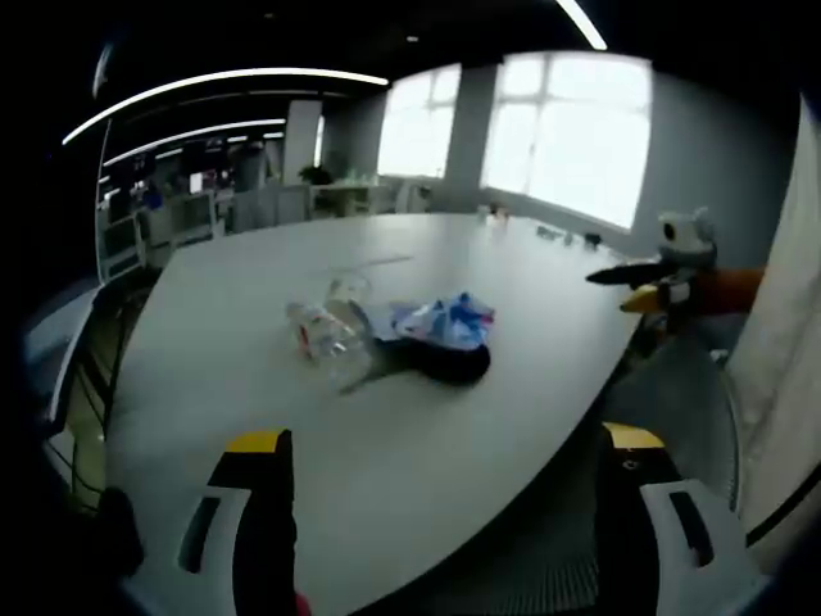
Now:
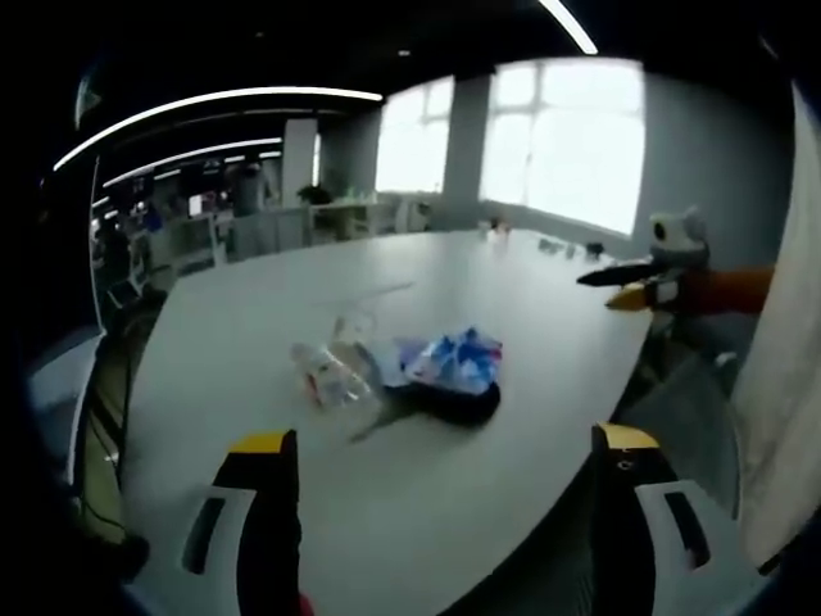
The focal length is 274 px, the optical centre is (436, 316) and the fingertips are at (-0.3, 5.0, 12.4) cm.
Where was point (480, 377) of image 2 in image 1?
[471, 338]
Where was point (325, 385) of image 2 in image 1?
[317, 339]
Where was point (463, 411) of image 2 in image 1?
[454, 370]
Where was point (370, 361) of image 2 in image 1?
[363, 318]
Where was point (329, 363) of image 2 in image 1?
[321, 317]
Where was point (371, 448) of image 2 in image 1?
[361, 401]
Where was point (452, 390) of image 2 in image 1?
[443, 346]
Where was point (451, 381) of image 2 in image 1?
[442, 338]
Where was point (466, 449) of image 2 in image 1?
[456, 407]
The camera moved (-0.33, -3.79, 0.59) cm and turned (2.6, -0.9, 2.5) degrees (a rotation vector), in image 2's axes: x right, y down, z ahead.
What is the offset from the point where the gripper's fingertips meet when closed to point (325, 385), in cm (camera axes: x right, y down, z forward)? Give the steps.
Match in image 1: (317, 339)
Lens distortion: too large to triangulate
Estimated depth ≈ 30.4 cm
Right of the camera ≈ -13.5 cm
Down from the camera ≈ 8.3 cm
Offset = (right, down, depth) - fingertips = (-13.5, 8.3, 30.4) - (-0.3, 5.0, 12.4) = (-13.2, 3.3, 18.0) cm
Would closing now pinch that exact spot? no
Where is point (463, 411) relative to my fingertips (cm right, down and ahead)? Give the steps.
Match in image 1: (454, 370)
Lens distortion: too large to triangulate
Estimated depth ≈ 34.9 cm
Right of the camera ≈ 3.6 cm
Down from the camera ≈ 12.6 cm
Offset = (right, down, depth) - fingertips = (3.6, 12.6, 34.9) - (-0.3, 5.0, 12.4) = (3.9, 7.6, 22.5) cm
Would closing now pinch that exact spot? no
